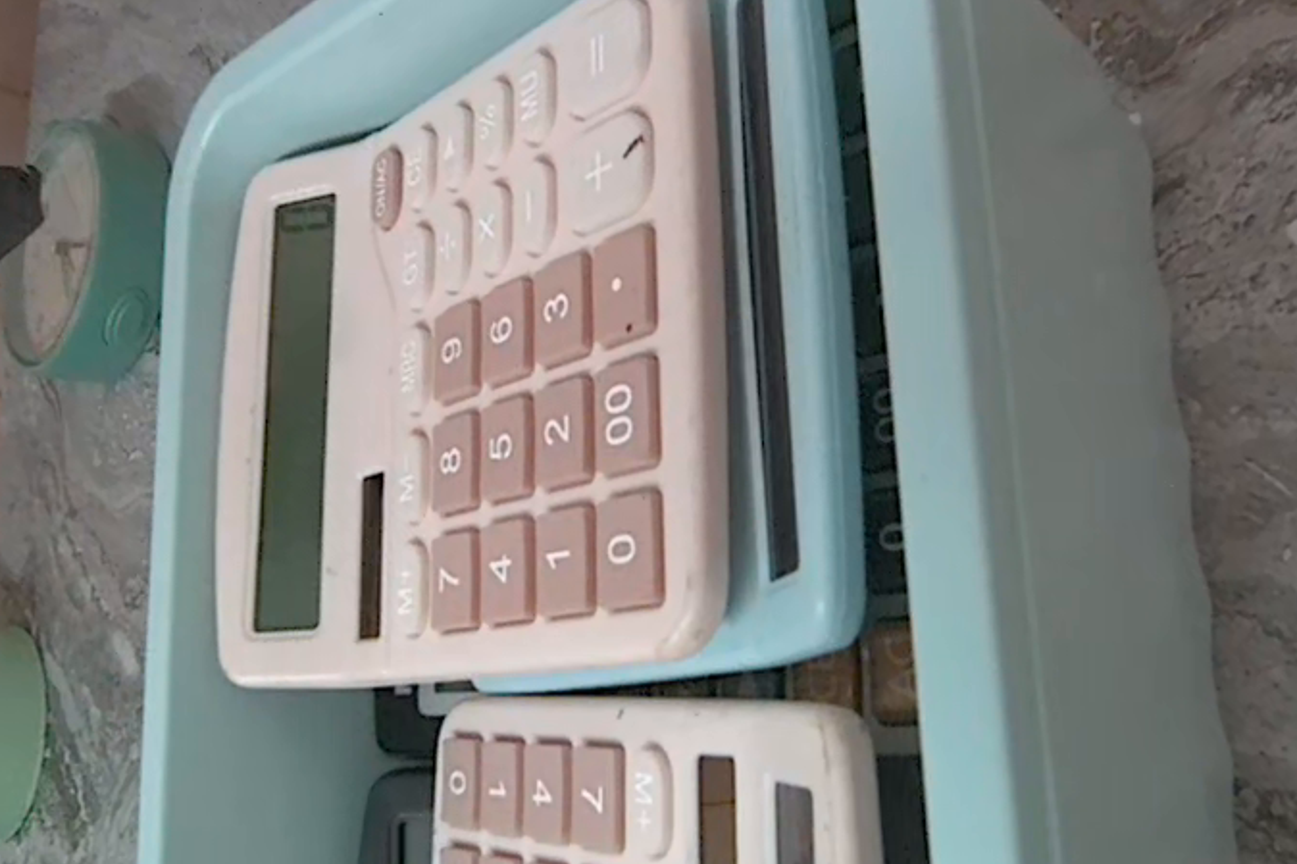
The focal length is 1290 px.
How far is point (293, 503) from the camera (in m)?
0.296
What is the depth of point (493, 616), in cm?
24.2
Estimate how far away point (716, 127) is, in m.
0.230
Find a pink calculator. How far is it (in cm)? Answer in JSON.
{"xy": [476, 304], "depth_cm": 26.7}
